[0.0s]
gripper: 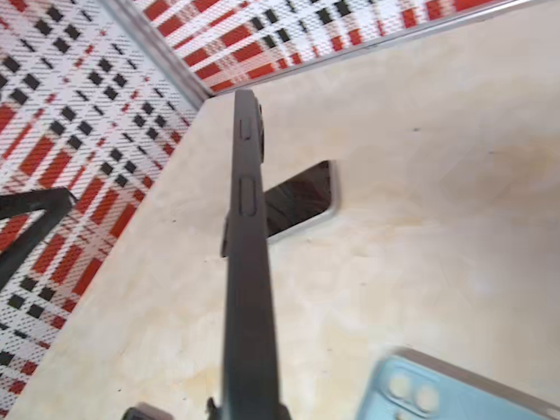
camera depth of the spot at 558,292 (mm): 228
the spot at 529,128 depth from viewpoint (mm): 296
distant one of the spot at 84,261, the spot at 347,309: spot at 84,261
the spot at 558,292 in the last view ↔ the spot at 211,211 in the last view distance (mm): 374
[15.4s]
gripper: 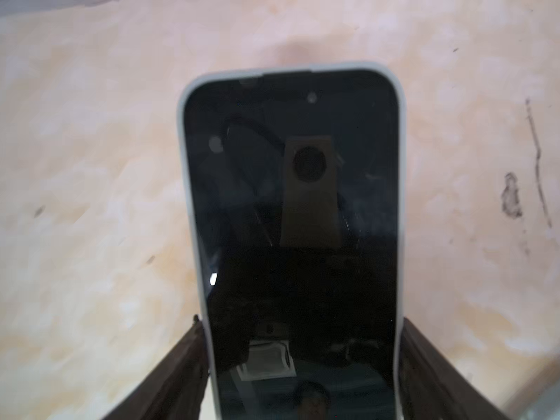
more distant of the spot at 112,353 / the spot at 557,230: spot at 112,353
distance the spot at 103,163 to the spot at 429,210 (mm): 187
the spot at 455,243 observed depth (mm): 111
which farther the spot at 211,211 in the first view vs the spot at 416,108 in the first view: spot at 211,211 in the first view
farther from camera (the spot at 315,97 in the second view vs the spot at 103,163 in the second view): spot at 103,163 in the second view
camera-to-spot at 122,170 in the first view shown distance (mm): 698
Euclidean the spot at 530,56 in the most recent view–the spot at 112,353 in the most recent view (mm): 274
